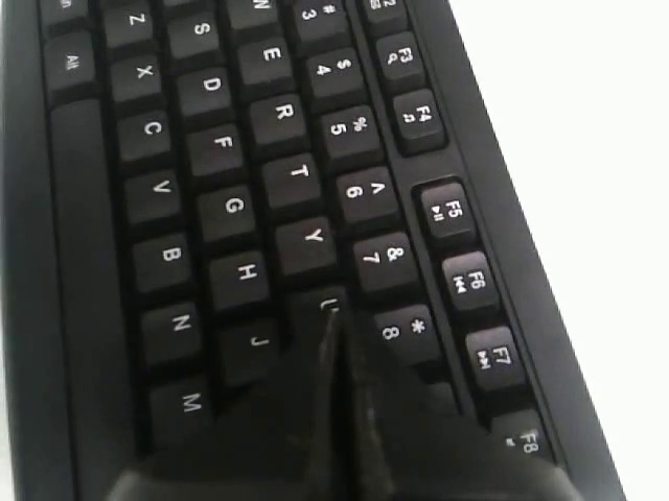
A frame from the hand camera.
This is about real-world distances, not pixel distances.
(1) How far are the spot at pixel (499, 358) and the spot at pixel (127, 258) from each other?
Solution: 97 mm
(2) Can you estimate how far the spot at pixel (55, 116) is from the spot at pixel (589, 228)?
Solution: 155 mm
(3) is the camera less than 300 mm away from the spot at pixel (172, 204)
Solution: yes
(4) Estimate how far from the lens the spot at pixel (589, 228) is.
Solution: 147 mm
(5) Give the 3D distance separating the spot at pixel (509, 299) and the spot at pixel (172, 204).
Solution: 90 mm
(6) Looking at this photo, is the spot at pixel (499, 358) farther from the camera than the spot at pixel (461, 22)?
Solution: no
